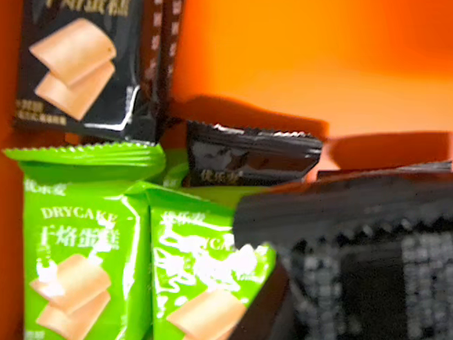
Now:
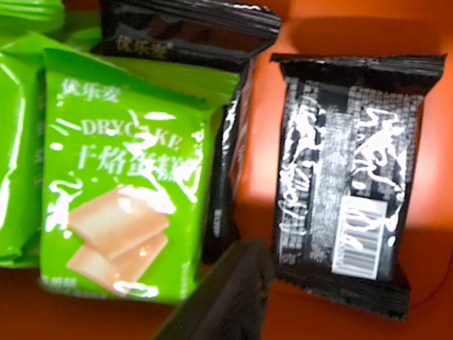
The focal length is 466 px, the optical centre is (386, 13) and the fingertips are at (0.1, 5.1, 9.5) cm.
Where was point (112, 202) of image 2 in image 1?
[204, 301]
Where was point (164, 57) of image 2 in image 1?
[236, 182]
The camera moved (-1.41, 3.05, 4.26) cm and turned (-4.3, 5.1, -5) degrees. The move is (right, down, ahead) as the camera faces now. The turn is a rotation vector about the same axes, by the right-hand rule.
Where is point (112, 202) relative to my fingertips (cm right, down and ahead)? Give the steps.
In image 1: (204, 301)
Lens distortion: small, but non-square pixels can throw off triangulation
Estimated depth ≈ 13.4 cm
Right of the camera ≈ -7.9 cm
Down from the camera ≈ 5.1 cm
Offset = (right, down, depth) − fingertips = (-7.9, 5.1, 13.4) − (0.1, 5.1, 9.5) = (-8.0, 0.0, 3.9) cm
Would the fingertips close on that exact spot? no
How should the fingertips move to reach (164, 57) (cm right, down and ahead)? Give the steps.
In image 1: (236, 182)
Lens distortion: small, but non-square pixels can throw off triangulation
Estimated depth ≈ 14.2 cm
Right of the camera = (x − centre x) × depth / focal length = (164 − 386) × 14.2 / 466 = -6.8 cm
Down from the camera = (y − centre y) × depth / focal length = (57 − 13) × 14.2 / 466 = 1.3 cm
Offset = (right, down, depth) − fingertips = (-6.8, 1.3, 14.2) − (0.1, 5.1, 9.5) = (-6.9, -3.8, 4.7) cm
Would the fingertips close on that exact spot? no
